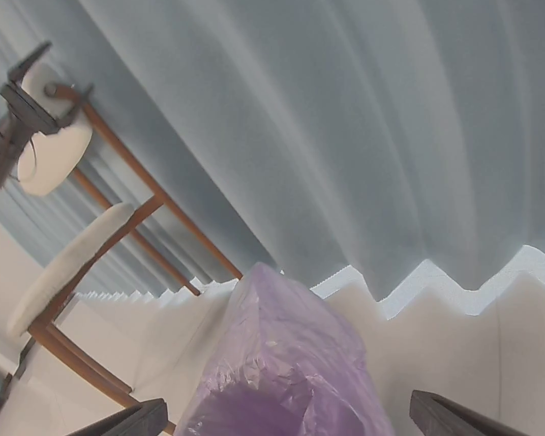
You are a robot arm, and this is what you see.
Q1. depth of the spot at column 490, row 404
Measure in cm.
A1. 23

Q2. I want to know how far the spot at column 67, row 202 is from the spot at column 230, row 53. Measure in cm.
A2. 82

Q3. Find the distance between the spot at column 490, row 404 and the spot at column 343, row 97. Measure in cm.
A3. 48

